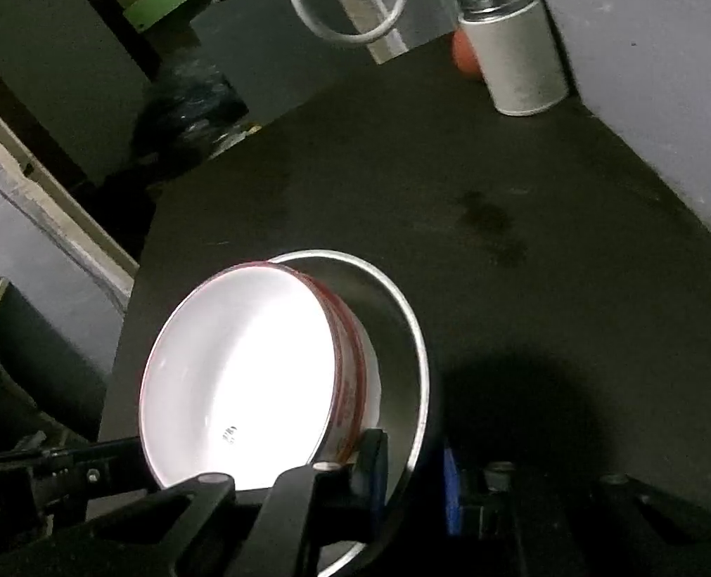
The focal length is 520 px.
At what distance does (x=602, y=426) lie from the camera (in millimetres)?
213

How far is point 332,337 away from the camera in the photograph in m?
0.15

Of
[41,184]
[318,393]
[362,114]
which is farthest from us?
[41,184]

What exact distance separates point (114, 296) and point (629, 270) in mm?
1113

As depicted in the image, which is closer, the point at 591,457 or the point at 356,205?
the point at 591,457

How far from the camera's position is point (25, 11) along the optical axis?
146.7cm

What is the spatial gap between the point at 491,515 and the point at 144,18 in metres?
2.16

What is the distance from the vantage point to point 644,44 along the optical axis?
23.1cm

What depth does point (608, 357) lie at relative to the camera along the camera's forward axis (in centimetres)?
23.4

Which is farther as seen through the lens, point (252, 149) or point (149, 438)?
point (252, 149)

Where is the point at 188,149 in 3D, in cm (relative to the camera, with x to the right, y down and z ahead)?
(-61.7, -50.7, 179.7)

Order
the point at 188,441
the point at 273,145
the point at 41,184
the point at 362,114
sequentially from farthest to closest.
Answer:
the point at 41,184 > the point at 273,145 > the point at 362,114 > the point at 188,441

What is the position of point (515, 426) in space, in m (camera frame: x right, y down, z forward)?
(0.076, 0.067, 0.238)

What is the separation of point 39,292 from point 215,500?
121.7 cm

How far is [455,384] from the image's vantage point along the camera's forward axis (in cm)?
27.1

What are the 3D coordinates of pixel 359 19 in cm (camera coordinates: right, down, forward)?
(-0.4, -46.6, 82.2)

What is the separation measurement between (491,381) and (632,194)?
0.15 meters

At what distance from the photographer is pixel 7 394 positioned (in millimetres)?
1074

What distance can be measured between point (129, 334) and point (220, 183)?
216mm

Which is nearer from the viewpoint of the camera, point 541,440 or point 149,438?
point 149,438

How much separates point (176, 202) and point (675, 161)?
573mm

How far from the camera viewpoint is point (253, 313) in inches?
6.78

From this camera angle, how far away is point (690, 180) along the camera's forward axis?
25.5cm
